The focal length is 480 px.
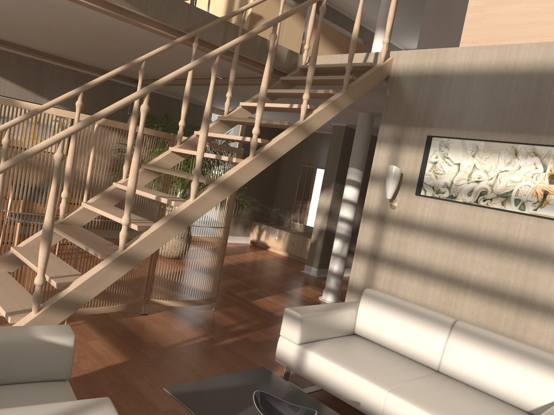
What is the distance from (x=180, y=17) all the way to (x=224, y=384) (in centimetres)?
285

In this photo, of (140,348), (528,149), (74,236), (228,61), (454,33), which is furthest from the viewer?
(454,33)

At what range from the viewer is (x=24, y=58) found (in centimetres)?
625

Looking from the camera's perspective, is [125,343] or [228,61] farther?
[228,61]

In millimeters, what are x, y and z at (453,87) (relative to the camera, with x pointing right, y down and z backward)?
(1380, -936, -3748)

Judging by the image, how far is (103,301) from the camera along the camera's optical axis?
177 inches

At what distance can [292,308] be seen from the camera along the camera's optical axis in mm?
3298

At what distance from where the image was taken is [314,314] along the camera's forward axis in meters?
3.30

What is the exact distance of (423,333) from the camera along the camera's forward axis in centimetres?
324

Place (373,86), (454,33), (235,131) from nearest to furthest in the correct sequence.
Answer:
(373,86) → (454,33) → (235,131)

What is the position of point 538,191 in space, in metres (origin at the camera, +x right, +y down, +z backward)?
(1.77, -0.11, -3.24)

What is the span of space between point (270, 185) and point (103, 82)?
3.87 metres

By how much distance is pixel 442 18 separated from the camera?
7.83 meters

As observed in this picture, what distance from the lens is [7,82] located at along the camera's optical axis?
6170 millimetres

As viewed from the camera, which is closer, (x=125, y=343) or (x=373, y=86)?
(x=125, y=343)

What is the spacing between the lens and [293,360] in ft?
10.5

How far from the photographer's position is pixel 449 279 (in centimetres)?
364

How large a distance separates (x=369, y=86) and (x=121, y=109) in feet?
15.0

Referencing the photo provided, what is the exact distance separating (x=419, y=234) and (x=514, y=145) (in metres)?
0.97

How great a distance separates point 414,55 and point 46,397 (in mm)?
3576

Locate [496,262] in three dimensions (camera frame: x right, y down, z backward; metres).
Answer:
(1.56, 0.39, -3.41)

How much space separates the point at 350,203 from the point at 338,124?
190 cm
